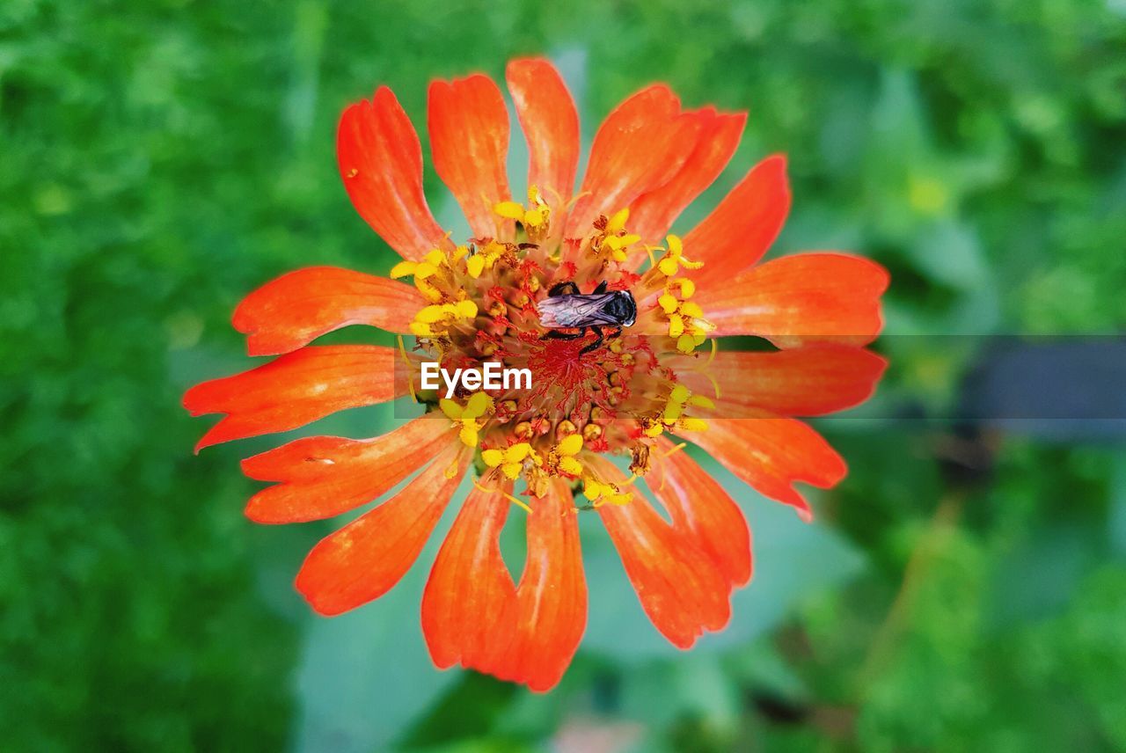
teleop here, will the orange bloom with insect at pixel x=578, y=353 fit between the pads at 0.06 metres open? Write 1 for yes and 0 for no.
1
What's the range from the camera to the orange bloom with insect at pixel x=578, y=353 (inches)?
Maybe 3.5 inches.
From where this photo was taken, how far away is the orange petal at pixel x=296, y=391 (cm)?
I'd estimate 8.5 centimetres.
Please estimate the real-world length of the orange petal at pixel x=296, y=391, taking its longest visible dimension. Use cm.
Probably 1.4 centimetres.
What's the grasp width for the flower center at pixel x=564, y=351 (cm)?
Something like 2.0 centimetres.
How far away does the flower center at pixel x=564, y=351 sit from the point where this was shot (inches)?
The depth is 3.5 inches.
